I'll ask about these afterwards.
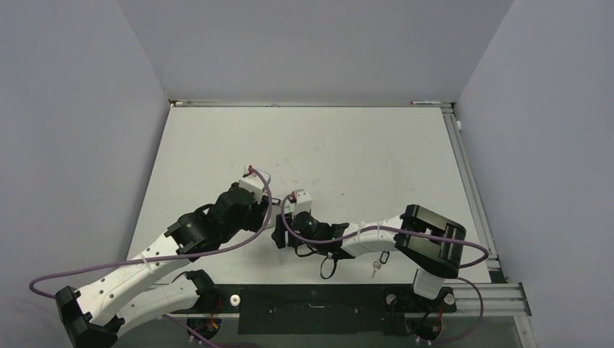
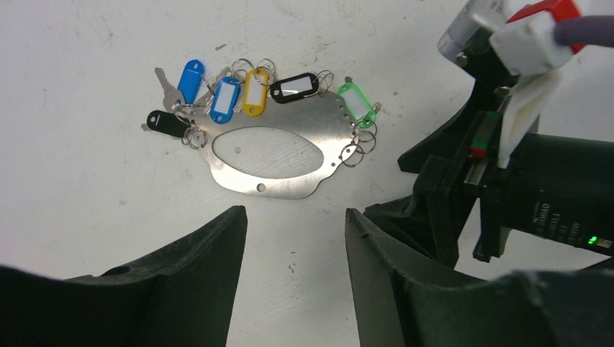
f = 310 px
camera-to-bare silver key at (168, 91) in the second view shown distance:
32.9 cm
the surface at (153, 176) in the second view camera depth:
32.8 cm
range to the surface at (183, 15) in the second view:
32.9 cm
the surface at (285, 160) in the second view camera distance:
31.5 cm
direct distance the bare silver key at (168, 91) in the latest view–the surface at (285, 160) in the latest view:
14.5 cm
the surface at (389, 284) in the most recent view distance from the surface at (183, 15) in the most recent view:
35.8 cm
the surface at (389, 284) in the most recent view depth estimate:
6.8 cm
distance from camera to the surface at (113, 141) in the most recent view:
33.3 cm
